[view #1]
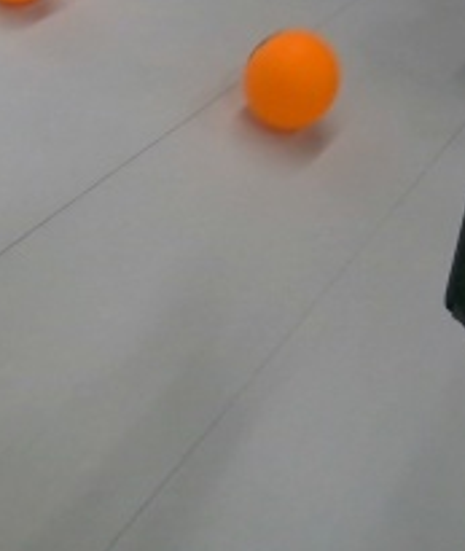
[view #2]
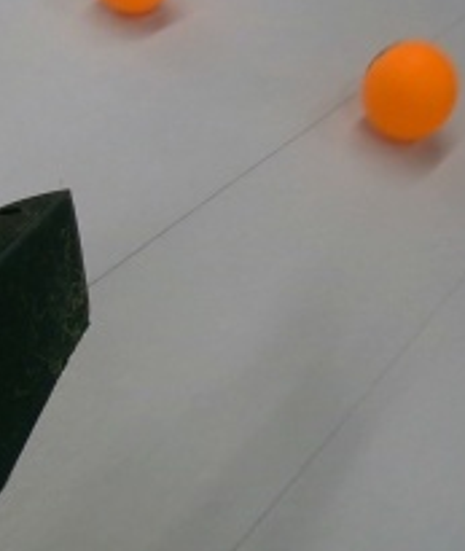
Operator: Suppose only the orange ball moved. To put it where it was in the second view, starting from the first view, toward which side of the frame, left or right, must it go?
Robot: right
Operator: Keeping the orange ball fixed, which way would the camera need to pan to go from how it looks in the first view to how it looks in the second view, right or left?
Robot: left
